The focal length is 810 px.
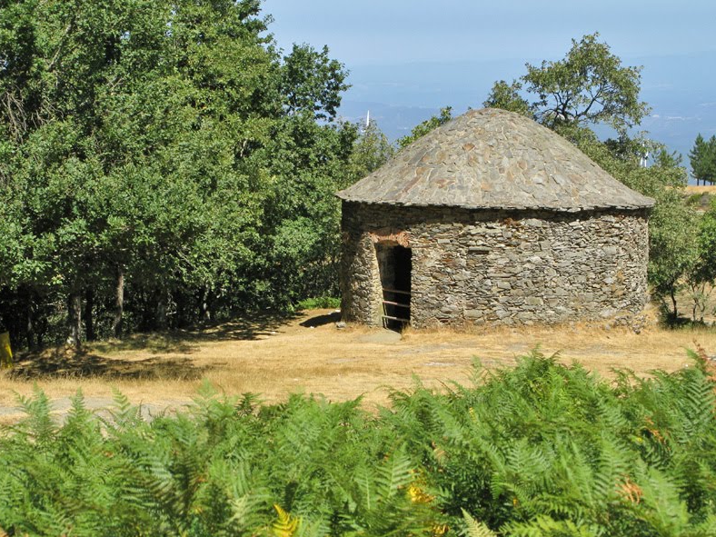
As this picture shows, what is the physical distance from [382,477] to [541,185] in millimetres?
15384

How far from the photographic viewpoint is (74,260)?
12820 millimetres

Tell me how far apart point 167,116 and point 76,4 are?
109 inches

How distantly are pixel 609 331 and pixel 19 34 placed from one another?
46.4 feet

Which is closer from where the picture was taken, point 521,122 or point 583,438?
point 583,438

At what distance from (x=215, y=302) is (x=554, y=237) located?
55.8ft

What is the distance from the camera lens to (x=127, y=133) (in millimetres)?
14043

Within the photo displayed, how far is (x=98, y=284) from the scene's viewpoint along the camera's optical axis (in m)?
15.6

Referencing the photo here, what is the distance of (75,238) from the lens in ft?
40.8

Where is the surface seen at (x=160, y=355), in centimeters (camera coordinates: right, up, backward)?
(-453, -200, -1847)

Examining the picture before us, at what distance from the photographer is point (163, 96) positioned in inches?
604

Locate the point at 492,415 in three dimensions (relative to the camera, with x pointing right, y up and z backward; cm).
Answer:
(95, -105, -572)

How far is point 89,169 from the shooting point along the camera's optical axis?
42.2ft

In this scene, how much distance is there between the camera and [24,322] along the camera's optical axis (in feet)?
84.2

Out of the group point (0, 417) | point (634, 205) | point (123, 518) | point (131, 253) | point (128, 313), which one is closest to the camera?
point (123, 518)

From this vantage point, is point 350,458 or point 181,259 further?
point 181,259

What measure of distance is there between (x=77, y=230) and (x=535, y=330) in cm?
1093

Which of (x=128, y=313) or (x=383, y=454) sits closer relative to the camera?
(x=383, y=454)

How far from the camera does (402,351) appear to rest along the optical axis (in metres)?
17.7

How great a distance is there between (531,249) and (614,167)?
11871mm

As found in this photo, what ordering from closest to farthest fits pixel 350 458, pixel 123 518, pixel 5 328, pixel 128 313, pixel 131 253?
1. pixel 123 518
2. pixel 350 458
3. pixel 131 253
4. pixel 5 328
5. pixel 128 313

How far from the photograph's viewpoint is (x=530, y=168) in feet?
63.8

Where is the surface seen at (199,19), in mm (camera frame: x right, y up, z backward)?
(-5154, 8094, -26208)
